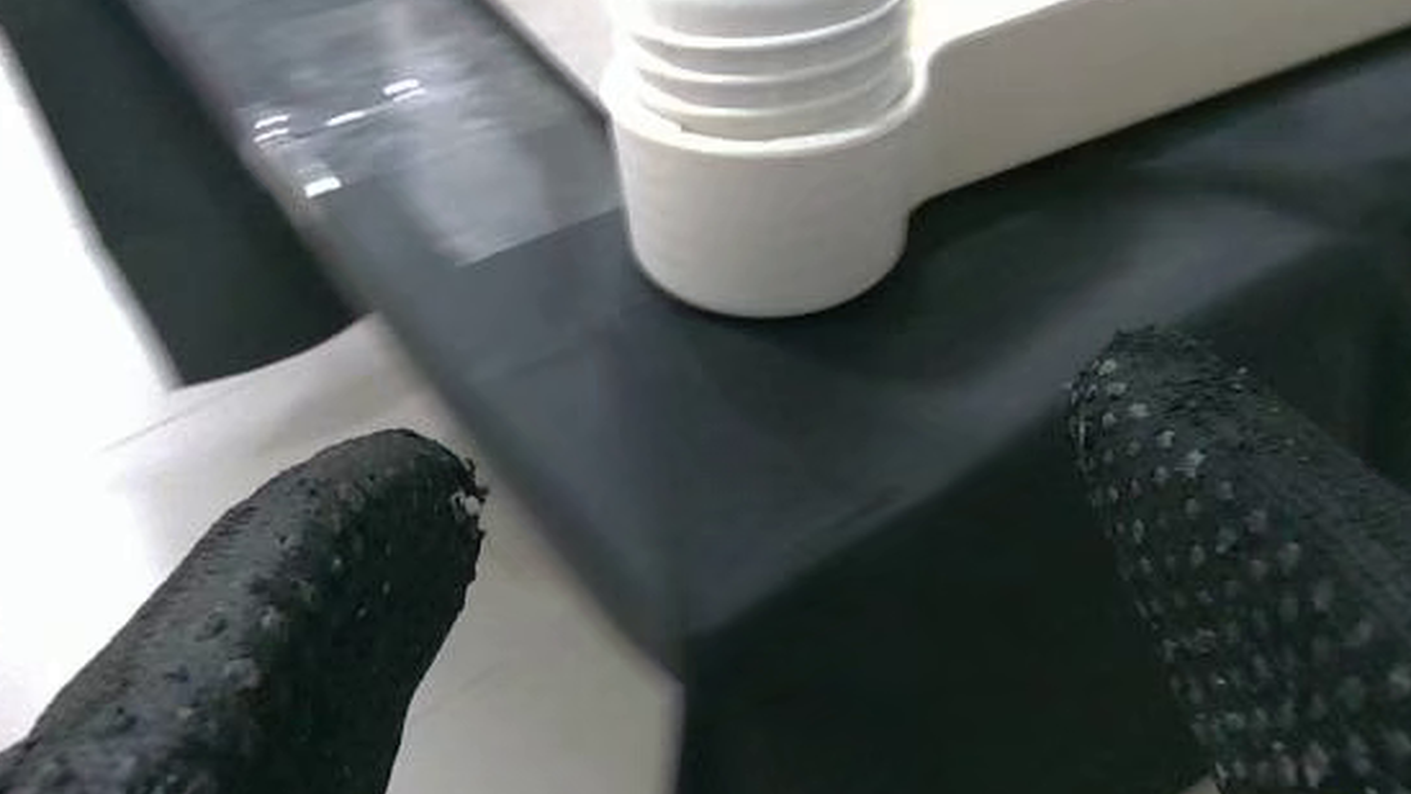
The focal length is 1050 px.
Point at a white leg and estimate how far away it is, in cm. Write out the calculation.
Pixel: (762, 91)
Opposite edges: (618, 37), (905, 37)
Apparent size = 905 - 618 = 287 px
Real size: about 4.4 cm
Depth = focal length * real size / apparent size = 1050 * 4.4 / 287 = 16.1 cm
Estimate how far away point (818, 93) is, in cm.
15.3
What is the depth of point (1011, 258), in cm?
19.2
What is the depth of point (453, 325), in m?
0.188
